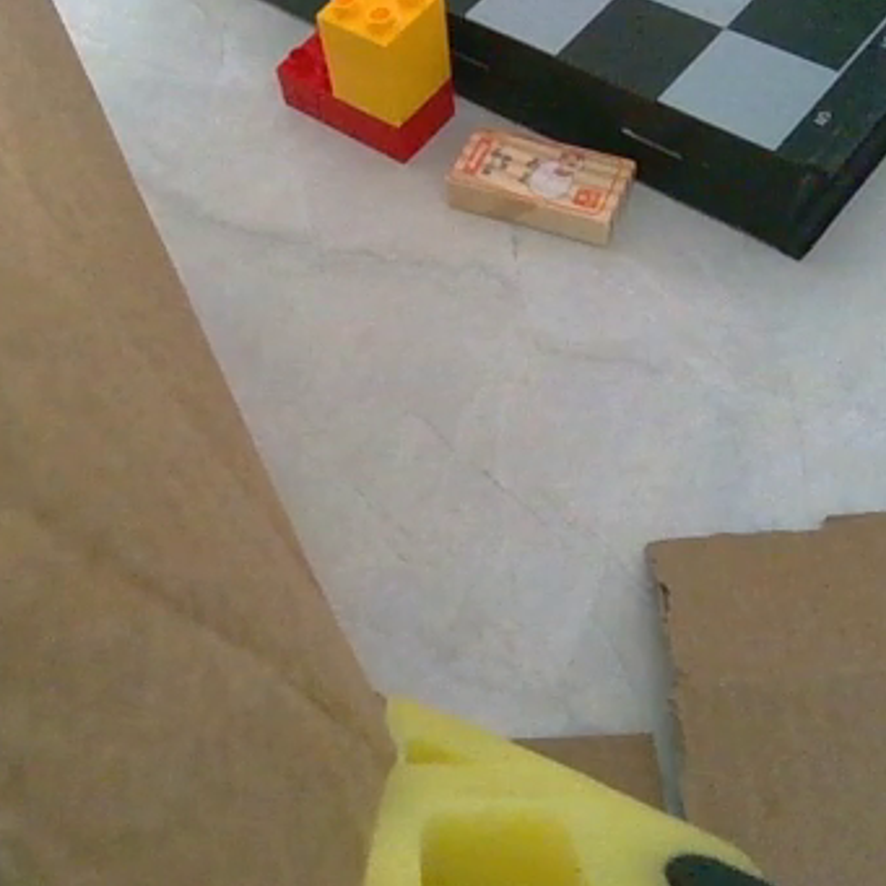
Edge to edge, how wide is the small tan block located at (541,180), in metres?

0.032 metres.

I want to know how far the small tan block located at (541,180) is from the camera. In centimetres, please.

35.3 centimetres.

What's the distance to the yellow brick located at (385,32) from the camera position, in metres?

0.343 metres.

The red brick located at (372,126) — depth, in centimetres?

38.3 centimetres.

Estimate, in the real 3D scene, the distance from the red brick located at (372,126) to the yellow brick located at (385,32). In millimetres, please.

46 millimetres.

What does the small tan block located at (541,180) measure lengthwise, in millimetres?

60 millimetres.

